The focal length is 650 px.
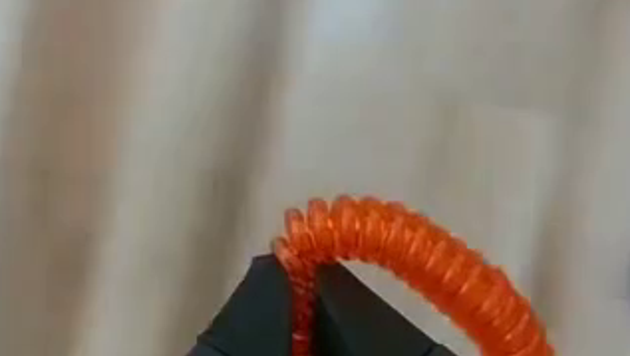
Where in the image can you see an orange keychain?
(412, 297)

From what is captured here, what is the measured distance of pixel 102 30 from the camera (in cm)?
20.4

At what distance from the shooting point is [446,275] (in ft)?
0.350

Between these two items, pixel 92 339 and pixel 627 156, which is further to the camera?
pixel 627 156

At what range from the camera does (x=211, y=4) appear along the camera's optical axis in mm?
208

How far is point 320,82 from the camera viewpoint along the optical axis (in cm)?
21.0

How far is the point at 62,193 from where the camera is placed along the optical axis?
0.652 feet

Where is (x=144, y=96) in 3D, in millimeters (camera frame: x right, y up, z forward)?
(-56, 26, 204)

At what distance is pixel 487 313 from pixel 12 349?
0.505 feet

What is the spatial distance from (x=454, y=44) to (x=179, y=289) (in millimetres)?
119

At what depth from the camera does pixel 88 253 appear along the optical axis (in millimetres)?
198

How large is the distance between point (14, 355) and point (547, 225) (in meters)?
0.175

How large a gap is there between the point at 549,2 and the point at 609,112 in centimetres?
4.1

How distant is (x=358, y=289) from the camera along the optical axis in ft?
0.307

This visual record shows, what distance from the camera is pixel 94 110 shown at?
202 millimetres

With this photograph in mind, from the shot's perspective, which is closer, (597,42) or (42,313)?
(42,313)

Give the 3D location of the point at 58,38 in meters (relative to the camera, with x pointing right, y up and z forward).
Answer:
(-0.084, 0.045, 0.202)

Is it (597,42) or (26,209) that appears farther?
(597,42)
